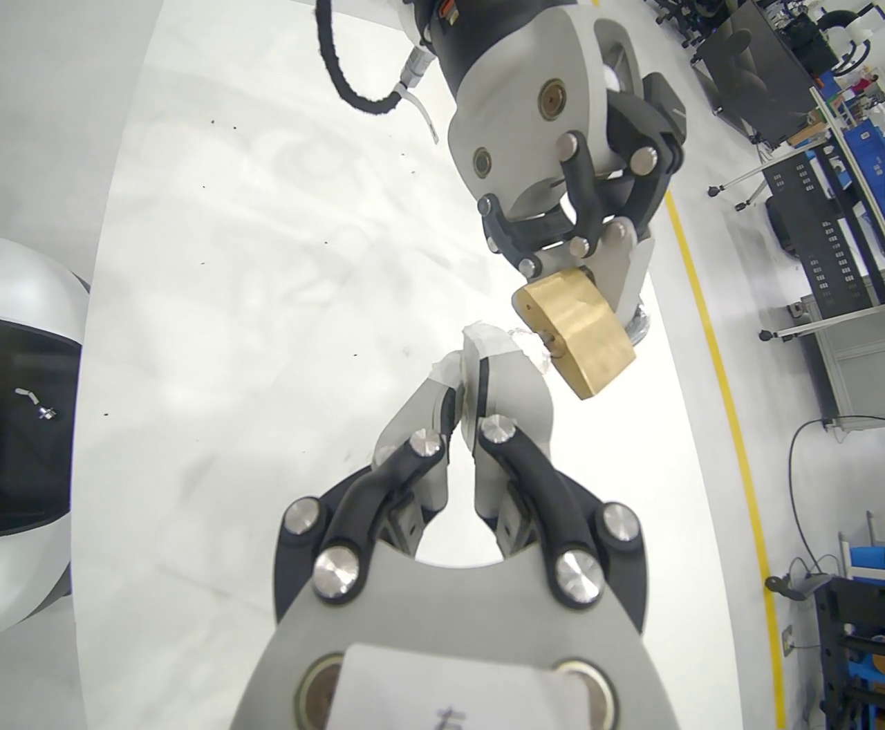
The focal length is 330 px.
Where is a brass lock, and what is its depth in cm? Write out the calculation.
Pixel: (563, 307)
Endpoints: (542, 279), (613, 379)
Span in pixels = sqrt((613 - 542)**2 + (379 - 279)**2) = 123 px
Actual span ~ 4.9 cm
Depth = focal length * actual span / span in pixels = 330 * 4.9 / 123 = 13.1 cm
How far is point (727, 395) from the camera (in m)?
1.715
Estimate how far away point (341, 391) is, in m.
0.267
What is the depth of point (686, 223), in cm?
203.3
